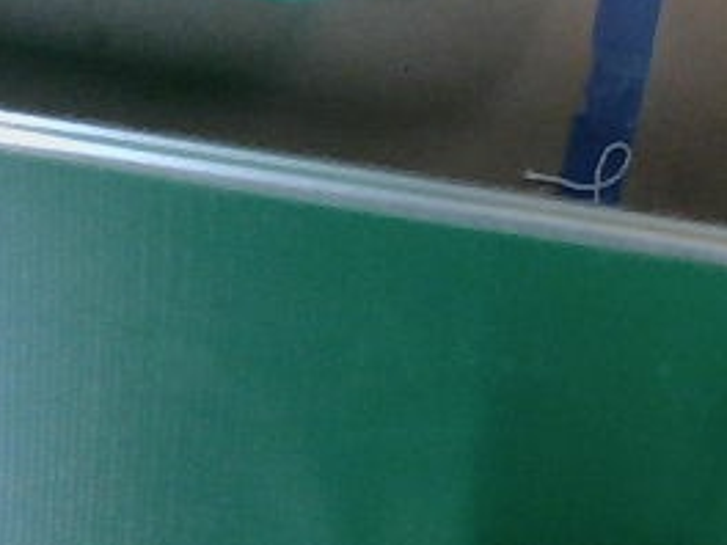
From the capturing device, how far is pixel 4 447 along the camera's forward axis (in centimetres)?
14.7

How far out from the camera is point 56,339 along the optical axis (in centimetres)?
14.4

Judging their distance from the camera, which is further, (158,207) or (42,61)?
(42,61)

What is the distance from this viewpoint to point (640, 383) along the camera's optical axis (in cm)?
13.8

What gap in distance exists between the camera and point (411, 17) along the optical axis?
20.2 cm

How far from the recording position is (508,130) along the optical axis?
8.01 inches

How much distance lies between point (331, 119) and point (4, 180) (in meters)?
0.075

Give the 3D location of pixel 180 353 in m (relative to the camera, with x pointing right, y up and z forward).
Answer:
(-0.020, -0.009, 0.143)

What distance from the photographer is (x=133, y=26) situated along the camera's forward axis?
0.207 m

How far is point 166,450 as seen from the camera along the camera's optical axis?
14.5cm

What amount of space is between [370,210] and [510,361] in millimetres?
22

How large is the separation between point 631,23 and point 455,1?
0.028m

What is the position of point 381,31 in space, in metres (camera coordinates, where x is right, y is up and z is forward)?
(0.003, 0.038, 0.203)

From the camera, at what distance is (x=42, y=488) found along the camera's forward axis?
148 millimetres

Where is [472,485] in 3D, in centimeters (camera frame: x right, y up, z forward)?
(1.2, -2.4, 14.2)

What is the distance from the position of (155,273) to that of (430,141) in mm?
75

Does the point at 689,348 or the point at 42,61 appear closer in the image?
the point at 689,348

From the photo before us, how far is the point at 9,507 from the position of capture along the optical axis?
149 mm
